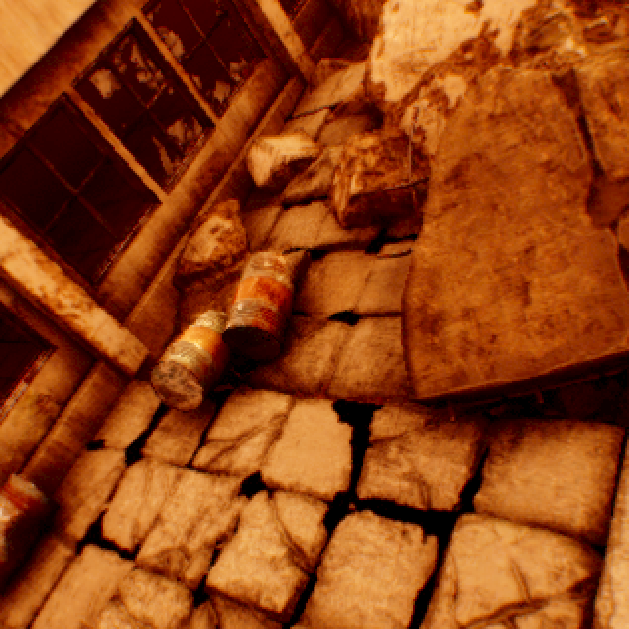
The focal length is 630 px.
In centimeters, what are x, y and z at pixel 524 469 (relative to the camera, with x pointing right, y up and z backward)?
(123, -92, -380)

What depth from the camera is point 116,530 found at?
17.5 feet

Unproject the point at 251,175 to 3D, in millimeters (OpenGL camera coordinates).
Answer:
(-806, 1700, -7883)

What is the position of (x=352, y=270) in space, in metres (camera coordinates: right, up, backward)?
(0.35, 0.41, -6.18)

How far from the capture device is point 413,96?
20.8ft

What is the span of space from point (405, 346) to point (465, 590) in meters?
1.45

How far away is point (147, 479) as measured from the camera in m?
5.52

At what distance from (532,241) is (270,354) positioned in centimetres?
267

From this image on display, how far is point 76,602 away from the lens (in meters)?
4.99

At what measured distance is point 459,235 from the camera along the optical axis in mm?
4114

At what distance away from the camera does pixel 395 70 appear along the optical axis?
6632mm

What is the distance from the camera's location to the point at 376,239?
6.14 metres

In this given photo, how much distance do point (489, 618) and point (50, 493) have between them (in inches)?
180

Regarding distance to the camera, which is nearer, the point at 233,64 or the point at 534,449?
the point at 534,449

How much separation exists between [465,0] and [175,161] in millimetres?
4876

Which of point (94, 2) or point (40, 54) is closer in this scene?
point (40, 54)

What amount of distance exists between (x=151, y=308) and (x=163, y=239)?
88 centimetres

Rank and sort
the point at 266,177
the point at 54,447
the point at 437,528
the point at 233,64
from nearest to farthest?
the point at 437,528 < the point at 54,447 < the point at 266,177 < the point at 233,64

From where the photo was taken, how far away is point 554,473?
3.69m

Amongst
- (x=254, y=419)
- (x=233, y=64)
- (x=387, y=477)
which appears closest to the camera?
(x=387, y=477)

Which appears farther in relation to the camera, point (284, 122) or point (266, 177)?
point (284, 122)

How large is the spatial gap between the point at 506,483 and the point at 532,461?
200 millimetres

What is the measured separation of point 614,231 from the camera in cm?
365
